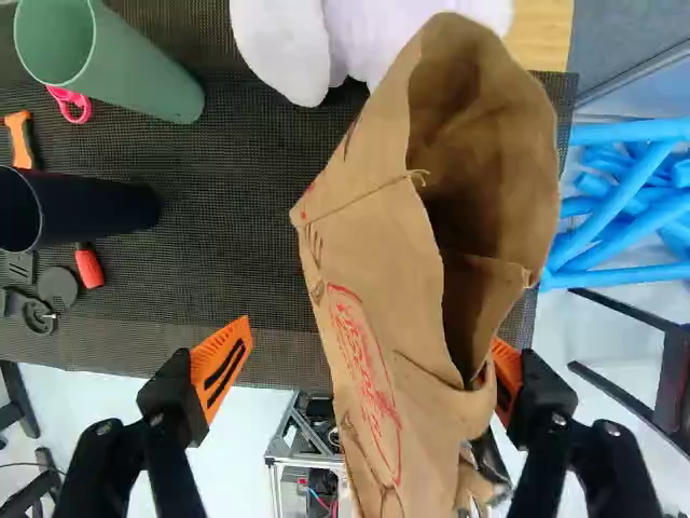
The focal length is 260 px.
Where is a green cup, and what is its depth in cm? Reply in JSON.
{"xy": [76, 45], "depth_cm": 23.4}
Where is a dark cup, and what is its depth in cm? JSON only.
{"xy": [115, 205], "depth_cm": 32.0}
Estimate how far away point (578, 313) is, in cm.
104.5
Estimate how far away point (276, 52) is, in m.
0.220
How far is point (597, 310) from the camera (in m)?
1.036
